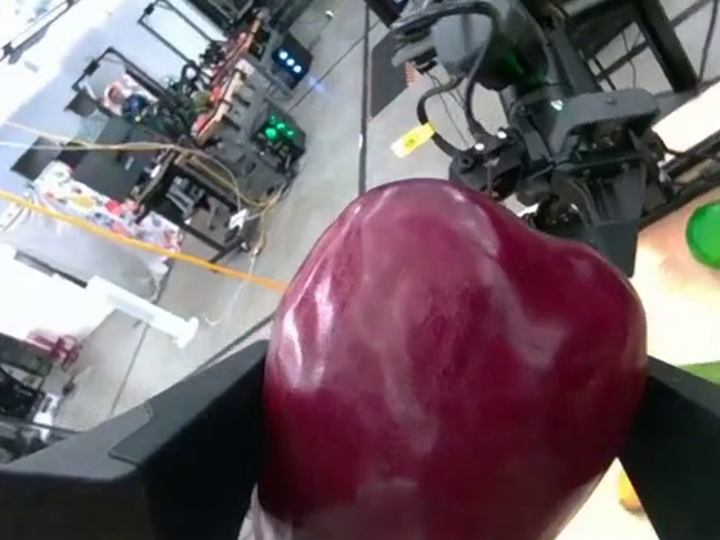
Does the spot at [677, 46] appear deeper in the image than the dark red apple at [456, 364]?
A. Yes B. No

A

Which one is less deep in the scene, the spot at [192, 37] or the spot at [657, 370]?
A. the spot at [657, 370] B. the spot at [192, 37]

A

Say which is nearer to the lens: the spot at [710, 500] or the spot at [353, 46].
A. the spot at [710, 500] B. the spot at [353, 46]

A

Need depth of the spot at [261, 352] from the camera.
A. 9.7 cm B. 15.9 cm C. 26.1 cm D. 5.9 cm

A

